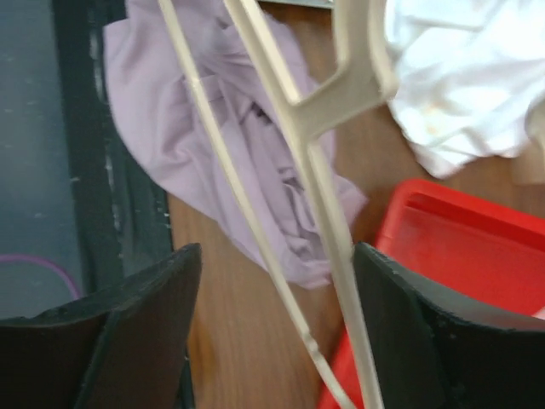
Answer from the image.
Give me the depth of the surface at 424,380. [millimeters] 78 mm.
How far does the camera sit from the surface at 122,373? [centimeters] 8 cm.
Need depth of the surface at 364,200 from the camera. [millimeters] 371 mm.
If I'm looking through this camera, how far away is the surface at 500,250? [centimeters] 37 cm.
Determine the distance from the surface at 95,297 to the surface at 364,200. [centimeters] 32 cm.
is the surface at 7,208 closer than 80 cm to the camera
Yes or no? Yes.
